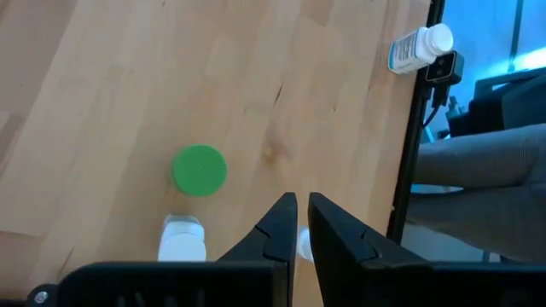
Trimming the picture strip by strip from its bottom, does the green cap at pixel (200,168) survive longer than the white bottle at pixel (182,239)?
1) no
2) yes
2
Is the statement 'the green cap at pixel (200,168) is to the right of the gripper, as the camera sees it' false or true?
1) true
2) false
2
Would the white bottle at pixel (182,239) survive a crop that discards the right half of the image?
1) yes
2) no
1
